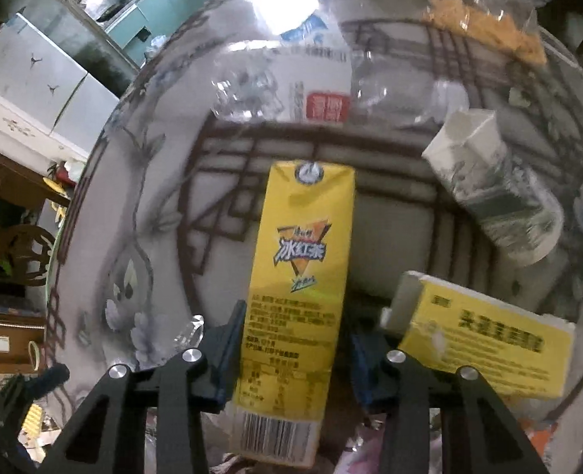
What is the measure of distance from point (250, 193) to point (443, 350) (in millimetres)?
154

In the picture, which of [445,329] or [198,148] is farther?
[198,148]

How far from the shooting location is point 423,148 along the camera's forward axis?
6.12 inches

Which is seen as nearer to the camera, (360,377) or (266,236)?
(360,377)

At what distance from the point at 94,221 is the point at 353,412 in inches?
12.45

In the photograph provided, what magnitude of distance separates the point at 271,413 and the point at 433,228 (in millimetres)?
135

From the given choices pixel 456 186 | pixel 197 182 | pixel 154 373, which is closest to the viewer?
pixel 154 373

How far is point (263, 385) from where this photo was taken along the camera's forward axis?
0.274 ft

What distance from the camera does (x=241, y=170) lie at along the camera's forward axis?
0.188 m

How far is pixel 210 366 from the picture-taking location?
72 millimetres

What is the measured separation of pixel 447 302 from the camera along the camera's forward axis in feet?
0.281

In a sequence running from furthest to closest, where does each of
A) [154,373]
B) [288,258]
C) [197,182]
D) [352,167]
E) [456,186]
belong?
[197,182], [352,167], [456,186], [288,258], [154,373]

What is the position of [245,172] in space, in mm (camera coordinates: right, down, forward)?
(-34, -49, 186)

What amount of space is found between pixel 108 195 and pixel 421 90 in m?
0.332

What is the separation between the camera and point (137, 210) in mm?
211

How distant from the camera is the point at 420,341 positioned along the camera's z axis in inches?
3.29

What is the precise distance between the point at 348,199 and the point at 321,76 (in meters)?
0.083

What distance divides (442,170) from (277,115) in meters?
0.110

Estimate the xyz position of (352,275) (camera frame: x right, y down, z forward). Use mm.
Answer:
(36, 23, 147)

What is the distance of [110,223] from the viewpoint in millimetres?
220

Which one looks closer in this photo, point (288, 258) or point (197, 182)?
point (288, 258)

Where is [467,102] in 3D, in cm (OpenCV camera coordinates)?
(12.2, -9.5, 12.8)

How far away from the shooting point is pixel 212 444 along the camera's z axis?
13.8 centimetres
